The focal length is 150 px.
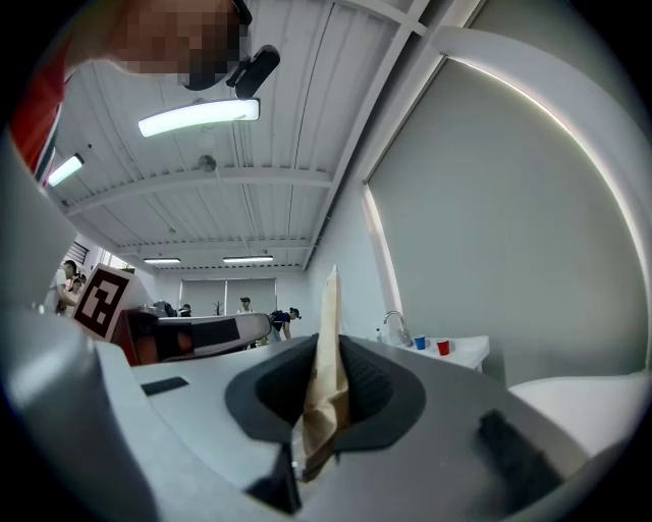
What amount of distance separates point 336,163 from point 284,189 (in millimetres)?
872

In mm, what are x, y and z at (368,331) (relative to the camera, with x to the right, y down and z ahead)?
(431, 751, 1538)

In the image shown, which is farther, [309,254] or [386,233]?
[309,254]

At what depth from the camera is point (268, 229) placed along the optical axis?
3.12m

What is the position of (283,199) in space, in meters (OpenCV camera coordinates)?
(-0.730, -1.030, 2.381)

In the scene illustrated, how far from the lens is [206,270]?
13.944ft

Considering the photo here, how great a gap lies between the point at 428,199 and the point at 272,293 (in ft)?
15.80

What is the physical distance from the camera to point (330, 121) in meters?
1.32

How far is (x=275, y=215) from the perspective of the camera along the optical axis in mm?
2730

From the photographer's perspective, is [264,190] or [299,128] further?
[264,190]

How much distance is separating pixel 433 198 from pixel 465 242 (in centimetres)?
39.5

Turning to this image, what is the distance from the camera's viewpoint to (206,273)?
4.23 metres

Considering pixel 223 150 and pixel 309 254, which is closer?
pixel 223 150

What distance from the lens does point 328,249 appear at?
2849 mm

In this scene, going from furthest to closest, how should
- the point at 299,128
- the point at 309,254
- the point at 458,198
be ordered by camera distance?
the point at 309,254
the point at 299,128
the point at 458,198

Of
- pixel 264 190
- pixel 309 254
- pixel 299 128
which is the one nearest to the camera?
pixel 299 128

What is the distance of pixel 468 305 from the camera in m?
0.71

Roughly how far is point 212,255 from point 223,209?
2.04 m

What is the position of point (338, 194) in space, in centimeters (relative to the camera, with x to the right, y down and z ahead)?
(16.4, -104.1, 225.2)

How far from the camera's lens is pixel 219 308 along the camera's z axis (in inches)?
161.08

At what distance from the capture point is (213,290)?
422.1 cm

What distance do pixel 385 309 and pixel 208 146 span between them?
89.61 inches

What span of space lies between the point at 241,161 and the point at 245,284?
3.97m
